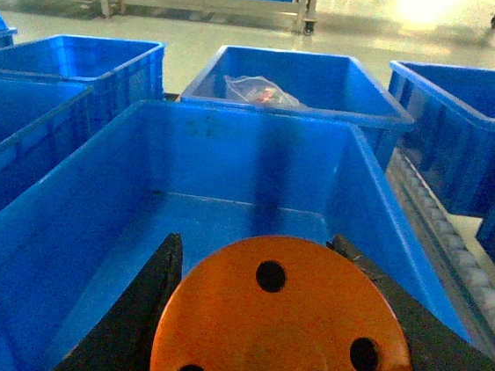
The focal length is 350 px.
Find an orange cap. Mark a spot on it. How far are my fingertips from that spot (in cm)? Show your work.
Where the fingertips would meet: pixel (250, 247), depth ≈ 10.1 cm
Orange cap: pixel (280, 309), depth ≈ 6.1 cm
Ahead = object depth − fingertip depth = 6.1 − 10.1 = -4.0 cm
Right of the fingertips ≈ 0.2 cm
Down from the fingertips ≈ 0.2 cm
Distance = √(ahead² + right² + down²) = √((-4.0)² + 0.2² + 0.2²) = 4.0 cm
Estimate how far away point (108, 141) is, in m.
0.429
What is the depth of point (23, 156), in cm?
41.3
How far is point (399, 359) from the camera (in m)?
0.064
